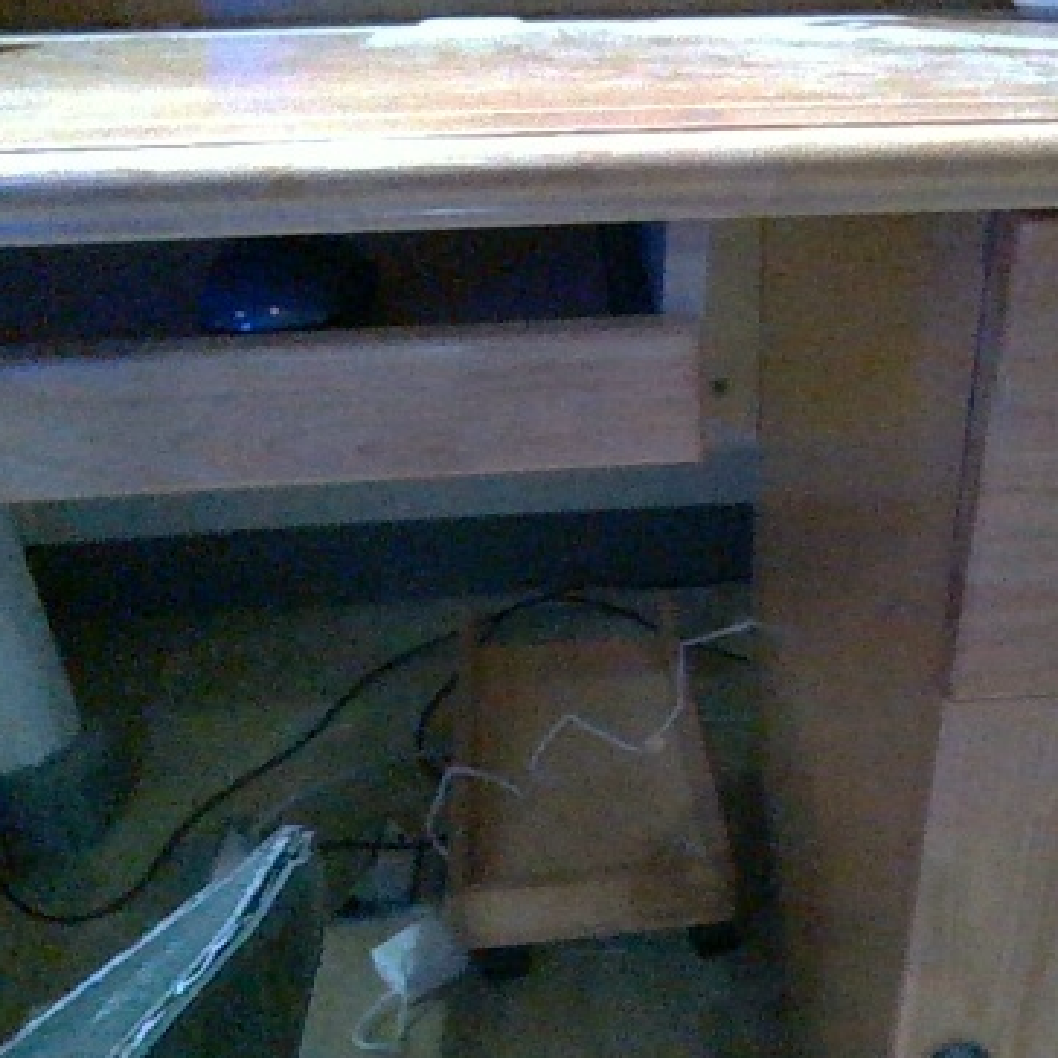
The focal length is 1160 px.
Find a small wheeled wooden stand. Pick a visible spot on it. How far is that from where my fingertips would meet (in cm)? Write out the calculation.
Where the fingertips would meet: pixel (781, 875), depth ~ 10.0 cm
Small wheeled wooden stand: pixel (588, 792), depth ~ 110.5 cm
Ahead = object depth - fingertip depth = 110.5 - 10.0 = 100.5 cm
Right of the fingertips ~ -10.5 cm
Down from the fingertips ~ 14.6 cm
Straight-line distance = sqrt(ahead**2 + right**2 + down**2) = sqrt(100.5**2 + (-10.5)**2 + 14.6**2) = 102.1 cm
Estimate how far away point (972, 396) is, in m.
0.428
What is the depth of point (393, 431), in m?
0.376
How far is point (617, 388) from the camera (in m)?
0.377
